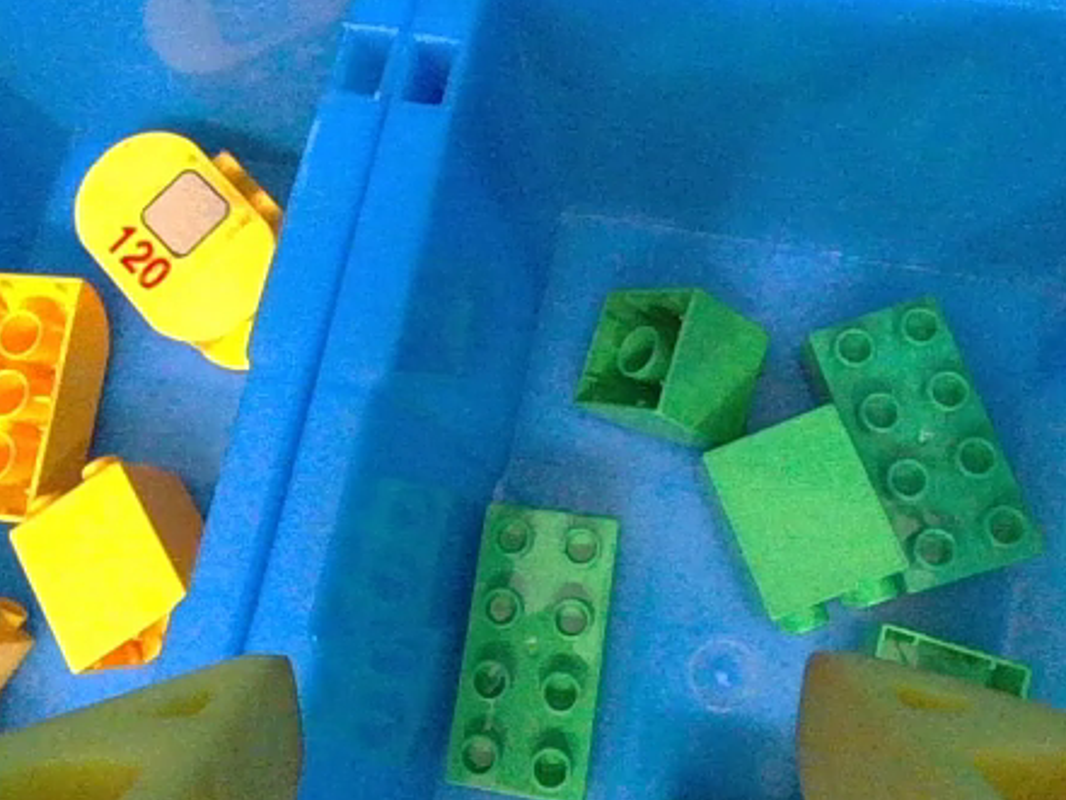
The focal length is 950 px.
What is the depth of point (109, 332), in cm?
26.7
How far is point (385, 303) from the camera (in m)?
0.148
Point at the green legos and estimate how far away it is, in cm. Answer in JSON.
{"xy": [535, 644], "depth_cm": 21.6}
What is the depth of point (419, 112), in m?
0.155
